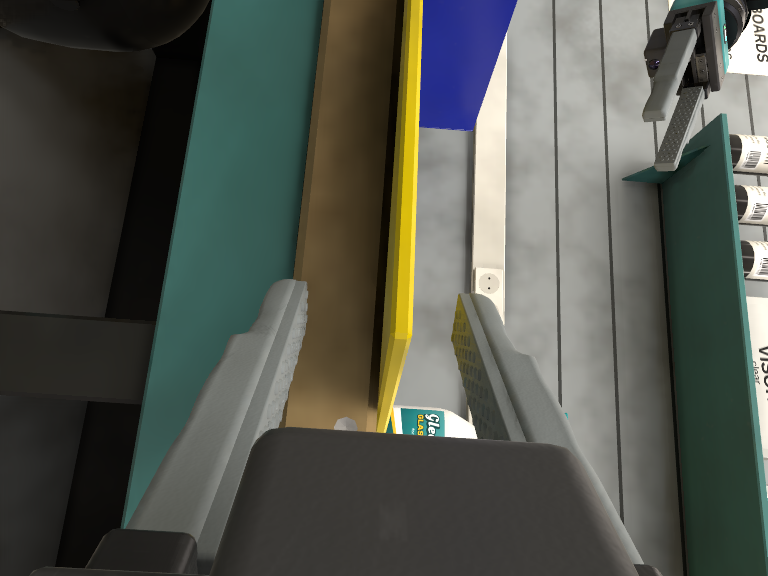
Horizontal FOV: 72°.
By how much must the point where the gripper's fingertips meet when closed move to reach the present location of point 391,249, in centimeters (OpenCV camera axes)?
(0.4, -2.1, 1.4)

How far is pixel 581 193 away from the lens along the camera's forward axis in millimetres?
1004

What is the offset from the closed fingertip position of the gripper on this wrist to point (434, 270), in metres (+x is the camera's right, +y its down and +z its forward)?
(0.093, -0.039, 0.787)

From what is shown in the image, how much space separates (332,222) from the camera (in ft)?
0.751

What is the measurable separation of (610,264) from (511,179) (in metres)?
0.243

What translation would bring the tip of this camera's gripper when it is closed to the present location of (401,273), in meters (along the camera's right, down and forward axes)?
(0.006, -0.011, -0.019)

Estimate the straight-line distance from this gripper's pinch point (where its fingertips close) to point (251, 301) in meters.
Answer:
0.088

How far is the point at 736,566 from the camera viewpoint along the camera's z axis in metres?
0.743

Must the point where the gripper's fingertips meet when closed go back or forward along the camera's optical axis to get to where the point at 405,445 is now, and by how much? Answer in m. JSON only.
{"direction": "back", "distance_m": 0.121}

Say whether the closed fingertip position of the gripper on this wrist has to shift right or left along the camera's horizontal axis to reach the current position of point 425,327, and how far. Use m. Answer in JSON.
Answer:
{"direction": "right", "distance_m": 0.074}

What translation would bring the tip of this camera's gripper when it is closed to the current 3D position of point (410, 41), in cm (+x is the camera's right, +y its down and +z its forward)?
(1.1, -9.9, 2.6)

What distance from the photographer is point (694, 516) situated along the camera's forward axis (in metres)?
0.843

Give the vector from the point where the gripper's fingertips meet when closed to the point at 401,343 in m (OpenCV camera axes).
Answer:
(0.006, 0.008, -0.024)

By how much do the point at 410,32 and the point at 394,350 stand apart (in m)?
0.123

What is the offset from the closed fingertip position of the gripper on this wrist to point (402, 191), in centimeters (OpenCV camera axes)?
(0.7, -3.7, -0.6)

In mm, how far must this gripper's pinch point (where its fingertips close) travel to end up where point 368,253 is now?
62

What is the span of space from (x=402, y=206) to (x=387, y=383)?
0.061 m

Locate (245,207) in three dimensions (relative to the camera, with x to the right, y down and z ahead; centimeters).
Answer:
(-6.5, -3.8, 24.5)

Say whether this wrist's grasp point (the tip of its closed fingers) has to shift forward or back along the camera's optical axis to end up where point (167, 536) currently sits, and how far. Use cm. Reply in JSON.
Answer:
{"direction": "back", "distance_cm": 9.8}

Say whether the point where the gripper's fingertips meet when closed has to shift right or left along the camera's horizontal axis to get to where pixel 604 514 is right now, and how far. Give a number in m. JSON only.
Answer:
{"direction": "right", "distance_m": 0.019}
